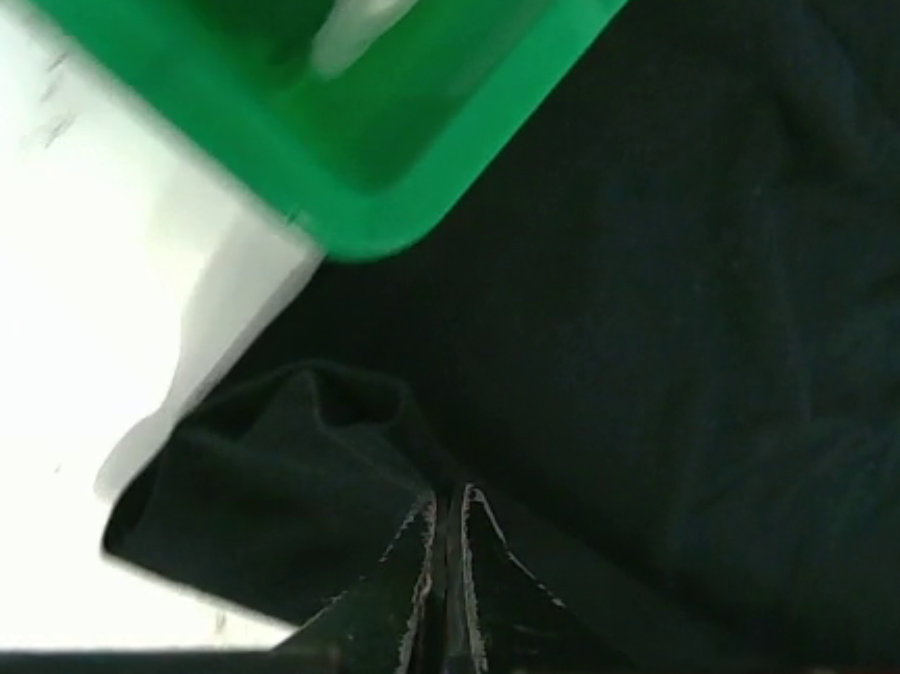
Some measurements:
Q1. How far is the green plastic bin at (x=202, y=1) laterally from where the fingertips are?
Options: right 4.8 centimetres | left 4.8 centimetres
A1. left 4.8 centimetres

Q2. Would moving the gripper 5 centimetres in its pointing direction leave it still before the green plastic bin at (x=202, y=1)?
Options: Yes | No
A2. Yes

